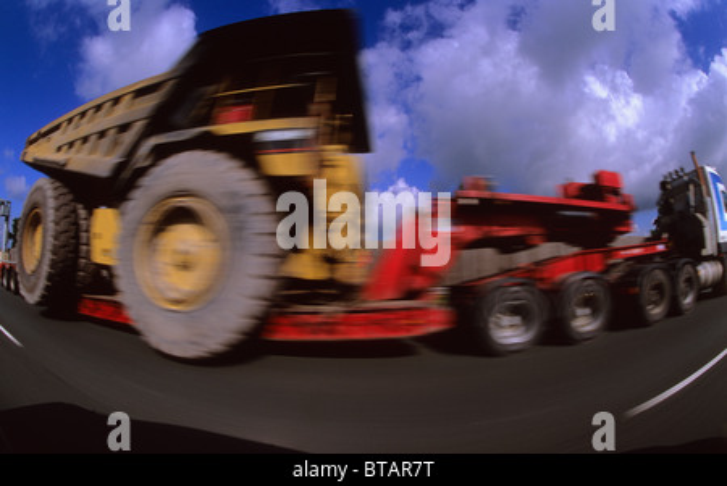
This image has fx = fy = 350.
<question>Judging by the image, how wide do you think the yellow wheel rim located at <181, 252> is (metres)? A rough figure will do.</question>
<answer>1.5</answer>
